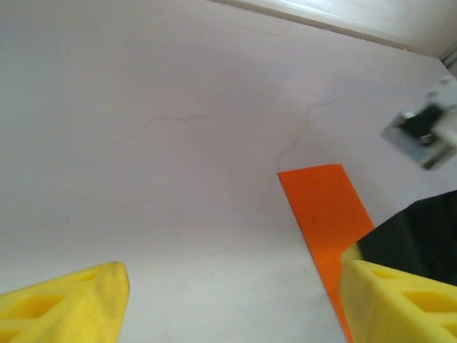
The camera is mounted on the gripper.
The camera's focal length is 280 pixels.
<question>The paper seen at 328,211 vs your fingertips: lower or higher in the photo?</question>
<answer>The paper seen at 328,211 is higher in the photo.</answer>
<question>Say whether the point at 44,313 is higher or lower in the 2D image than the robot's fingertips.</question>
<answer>In the 2D image, the point at 44,313 appears lower than the robot's fingertips.</answer>
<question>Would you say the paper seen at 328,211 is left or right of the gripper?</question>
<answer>Right.</answer>
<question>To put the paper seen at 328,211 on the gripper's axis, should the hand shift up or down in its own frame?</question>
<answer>The gripper should go down.</answer>
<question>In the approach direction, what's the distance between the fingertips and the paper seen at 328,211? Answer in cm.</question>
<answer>The paper seen at 328,211 is 20.8 cm ahead.</answer>
